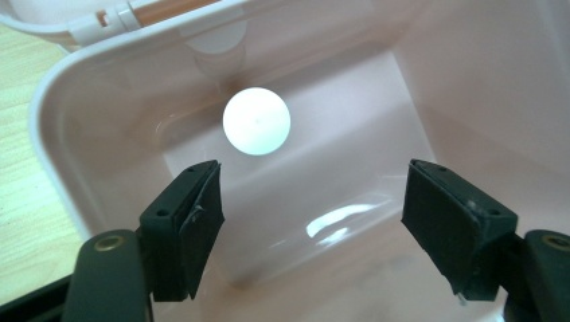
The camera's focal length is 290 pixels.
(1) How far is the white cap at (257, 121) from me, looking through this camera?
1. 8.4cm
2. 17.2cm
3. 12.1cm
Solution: 2
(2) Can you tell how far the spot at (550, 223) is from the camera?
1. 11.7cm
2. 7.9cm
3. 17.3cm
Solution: 3
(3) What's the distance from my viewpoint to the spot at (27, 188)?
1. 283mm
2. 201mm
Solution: 2
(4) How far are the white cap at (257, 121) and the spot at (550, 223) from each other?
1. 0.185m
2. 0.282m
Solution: 1
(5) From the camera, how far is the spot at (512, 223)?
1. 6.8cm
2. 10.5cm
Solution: 1
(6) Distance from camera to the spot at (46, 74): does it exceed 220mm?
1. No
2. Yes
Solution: 1
